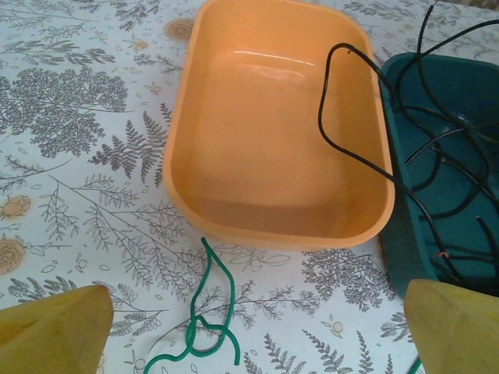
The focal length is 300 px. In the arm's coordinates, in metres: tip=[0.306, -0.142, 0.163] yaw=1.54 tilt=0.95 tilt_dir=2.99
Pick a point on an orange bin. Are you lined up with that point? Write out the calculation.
Orange bin: pixel (253, 175)
Going straight down, the gripper lands at: (223, 326)
Error right in the picture: about 0.022 m
Error up in the picture: about 0.125 m
Picture right, in the arm's axes = (cos(yaw), sin(yaw)) = (cos(1.54), sin(1.54)) = (0.031, 1.000)
Picture up, in the arm's axes = (-sin(yaw), cos(yaw)) = (-1.000, 0.031)
Move = error right * picture right + error up * picture up = 0.022 * (0.031, 1.000) + 0.125 * (-1.000, 0.031) = (-0.124, 0.026) m
New position = tip + move = (0.306, -0.142) + (-0.124, 0.026) = (0.182, -0.116) m
Distance to move = sqrt((-0.124)^2 + 0.026^2) = 0.127 m
Lined up (within 0.02 m)? 0.127 >= 0.02, so no
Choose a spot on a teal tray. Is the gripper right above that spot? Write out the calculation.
Teal tray: pixel (465, 85)
Going straight down, the gripper lands at: (223, 326)
Error right in the picture: about 0.237 m
Error up in the picture: about 0.223 m
Picture right, in the arm's axes = (cos(yaw), sin(yaw)) = (cos(1.54), sin(1.54)) = (0.031, 1.000)
Picture up, in the arm's axes = (-sin(yaw), cos(yaw)) = (-1.000, 0.031)
Move = error right * picture right + error up * picture up = 0.237 * (0.031, 1.000) + 0.223 * (-1.000, 0.031) = (-0.216, 0.244) m
New position = tip + move = (0.306, -0.142) + (-0.216, 0.244) = (0.090, 0.102) m
Distance to move = sqrt((-0.216)^2 + 0.244^2) = 0.326 m
Lined up (within 0.02 m)? 0.326 >= 0.02, so no
